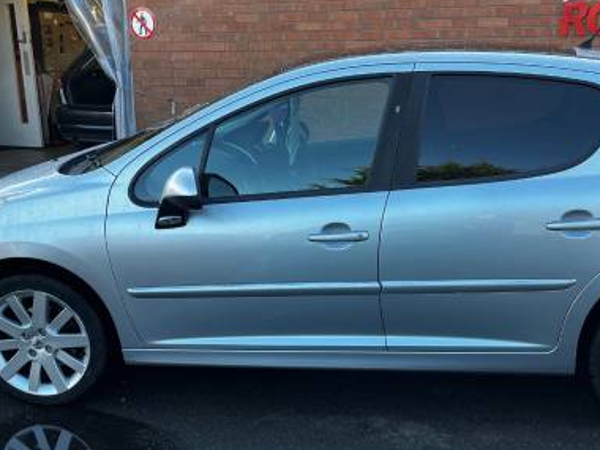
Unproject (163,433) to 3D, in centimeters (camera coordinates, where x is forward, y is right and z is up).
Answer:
(399, -64, -98)

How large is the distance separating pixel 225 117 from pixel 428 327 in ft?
4.44

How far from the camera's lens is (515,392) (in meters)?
4.26

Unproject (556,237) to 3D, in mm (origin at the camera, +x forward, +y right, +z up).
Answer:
(3577, 1108, -54)

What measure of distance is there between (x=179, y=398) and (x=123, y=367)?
1.76 ft

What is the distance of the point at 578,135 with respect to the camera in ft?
12.0

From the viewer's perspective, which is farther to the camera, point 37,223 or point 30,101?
point 30,101

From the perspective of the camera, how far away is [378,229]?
3717 millimetres

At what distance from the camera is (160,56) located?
8.56 metres

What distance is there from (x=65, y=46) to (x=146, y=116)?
531cm

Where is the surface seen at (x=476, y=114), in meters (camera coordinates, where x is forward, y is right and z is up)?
(3.80, 0.80, 0.50)

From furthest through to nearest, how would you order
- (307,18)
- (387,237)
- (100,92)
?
(100,92), (307,18), (387,237)

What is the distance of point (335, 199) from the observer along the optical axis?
379cm

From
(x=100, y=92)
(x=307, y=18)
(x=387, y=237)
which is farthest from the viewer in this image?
(x=100, y=92)

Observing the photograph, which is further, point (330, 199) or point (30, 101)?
point (30, 101)

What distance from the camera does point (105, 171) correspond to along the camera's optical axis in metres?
4.17

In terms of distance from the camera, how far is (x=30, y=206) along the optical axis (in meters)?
4.17

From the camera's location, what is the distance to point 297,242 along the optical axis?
12.5 feet

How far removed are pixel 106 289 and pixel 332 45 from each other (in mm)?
4456

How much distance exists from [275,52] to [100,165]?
4.07 meters

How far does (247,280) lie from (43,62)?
9.94m

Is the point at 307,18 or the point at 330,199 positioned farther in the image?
the point at 307,18

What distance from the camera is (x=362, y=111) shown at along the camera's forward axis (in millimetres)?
3944
